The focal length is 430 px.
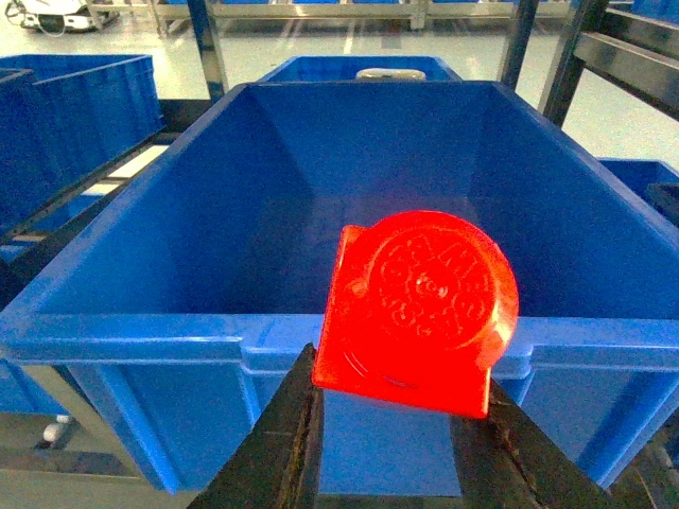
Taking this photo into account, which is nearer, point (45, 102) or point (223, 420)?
point (223, 420)

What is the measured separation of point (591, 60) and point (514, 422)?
0.93 meters

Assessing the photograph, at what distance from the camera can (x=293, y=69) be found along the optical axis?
88.4cm

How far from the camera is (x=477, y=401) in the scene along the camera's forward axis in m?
0.07

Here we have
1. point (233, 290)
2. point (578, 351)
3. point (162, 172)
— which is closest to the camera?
point (578, 351)

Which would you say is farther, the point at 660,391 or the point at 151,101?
the point at 151,101

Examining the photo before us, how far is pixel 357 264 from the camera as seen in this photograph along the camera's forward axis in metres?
0.07

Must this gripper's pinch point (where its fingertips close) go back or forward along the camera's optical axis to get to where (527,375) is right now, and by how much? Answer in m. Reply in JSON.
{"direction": "forward", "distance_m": 0.090}

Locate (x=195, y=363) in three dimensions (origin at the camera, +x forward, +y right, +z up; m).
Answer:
(0.183, -0.066, -0.044)

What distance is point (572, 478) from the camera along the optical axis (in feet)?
0.20

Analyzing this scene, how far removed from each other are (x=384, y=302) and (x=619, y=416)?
21.5 centimetres

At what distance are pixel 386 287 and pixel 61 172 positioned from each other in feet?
2.63

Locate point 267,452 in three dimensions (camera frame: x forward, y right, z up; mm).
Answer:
(65, -12, -30)

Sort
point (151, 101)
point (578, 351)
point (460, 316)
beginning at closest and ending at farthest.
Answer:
point (460, 316) → point (578, 351) → point (151, 101)

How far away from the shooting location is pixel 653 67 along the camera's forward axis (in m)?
0.62

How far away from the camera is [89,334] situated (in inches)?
7.11

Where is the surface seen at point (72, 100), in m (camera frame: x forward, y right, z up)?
(0.713, -0.470, 0.278)

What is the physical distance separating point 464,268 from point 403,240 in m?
0.01

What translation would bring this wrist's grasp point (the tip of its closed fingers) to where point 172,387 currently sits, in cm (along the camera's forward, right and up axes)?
(10.5, -9.5, -3.9)

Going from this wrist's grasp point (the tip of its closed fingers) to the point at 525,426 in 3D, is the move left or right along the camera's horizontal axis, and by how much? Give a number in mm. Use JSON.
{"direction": "right", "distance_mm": 21}

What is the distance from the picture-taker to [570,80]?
0.87 meters

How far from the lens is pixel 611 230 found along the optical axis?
0.938 ft

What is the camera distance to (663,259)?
0.774ft

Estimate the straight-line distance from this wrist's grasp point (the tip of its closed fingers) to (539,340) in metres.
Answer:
0.10

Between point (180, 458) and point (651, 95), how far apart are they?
76.1 centimetres

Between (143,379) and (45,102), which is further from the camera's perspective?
(45,102)
